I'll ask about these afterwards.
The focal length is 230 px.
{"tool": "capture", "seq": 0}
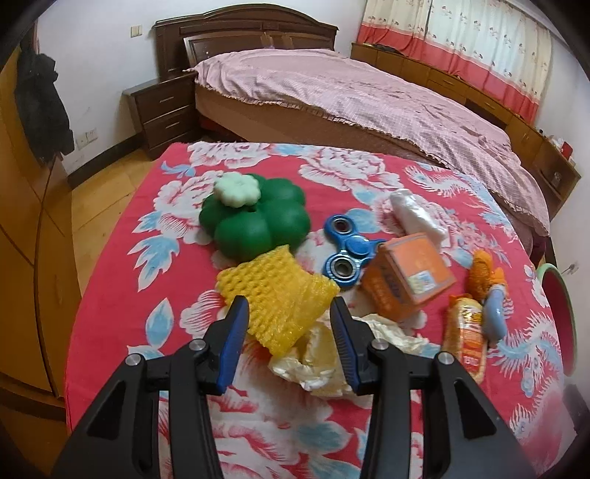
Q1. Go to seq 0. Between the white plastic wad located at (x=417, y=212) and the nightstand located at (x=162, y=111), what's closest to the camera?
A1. The white plastic wad

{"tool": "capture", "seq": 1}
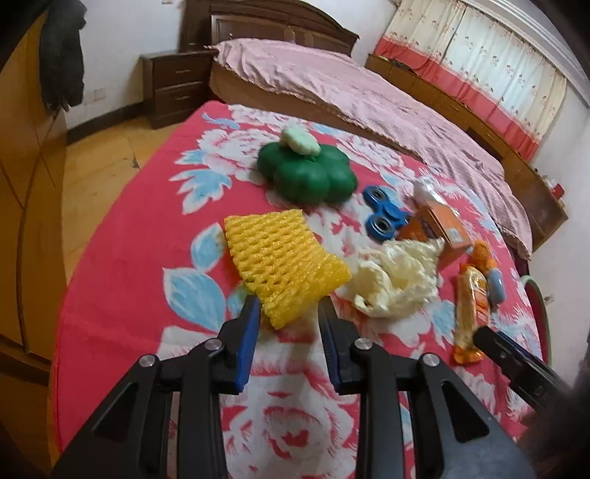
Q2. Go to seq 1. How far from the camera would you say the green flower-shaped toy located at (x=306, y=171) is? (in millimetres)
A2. About 175 millimeters

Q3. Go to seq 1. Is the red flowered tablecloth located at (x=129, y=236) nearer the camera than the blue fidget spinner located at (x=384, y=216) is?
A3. Yep

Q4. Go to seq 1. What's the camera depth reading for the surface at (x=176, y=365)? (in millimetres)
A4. About 69 millimeters

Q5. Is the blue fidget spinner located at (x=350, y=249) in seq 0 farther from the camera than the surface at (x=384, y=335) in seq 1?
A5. Yep

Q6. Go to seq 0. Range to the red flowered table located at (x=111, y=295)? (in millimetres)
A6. About 144 millimeters

